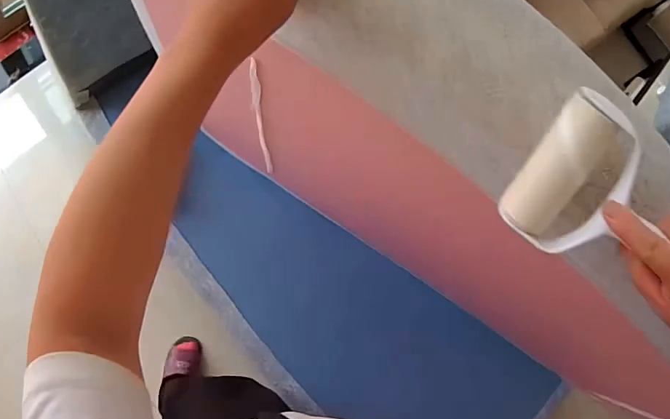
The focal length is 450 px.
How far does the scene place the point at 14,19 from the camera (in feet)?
3.999

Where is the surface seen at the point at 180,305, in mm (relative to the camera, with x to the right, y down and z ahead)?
(-425, 255, 1149)

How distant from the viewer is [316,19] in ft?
1.068

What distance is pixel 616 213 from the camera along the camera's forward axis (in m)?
0.261

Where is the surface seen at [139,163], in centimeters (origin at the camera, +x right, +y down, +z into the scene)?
(-11.7, -2.8, 24.8)

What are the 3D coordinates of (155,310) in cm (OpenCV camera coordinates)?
(-52.0, 28.3, 118.9)

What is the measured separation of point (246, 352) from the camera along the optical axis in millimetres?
1041

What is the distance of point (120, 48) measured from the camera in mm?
979

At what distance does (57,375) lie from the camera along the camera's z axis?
0.207 meters

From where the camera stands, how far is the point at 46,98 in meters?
1.788

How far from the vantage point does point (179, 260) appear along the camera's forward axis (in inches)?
42.53

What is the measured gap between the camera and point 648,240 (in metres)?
0.244
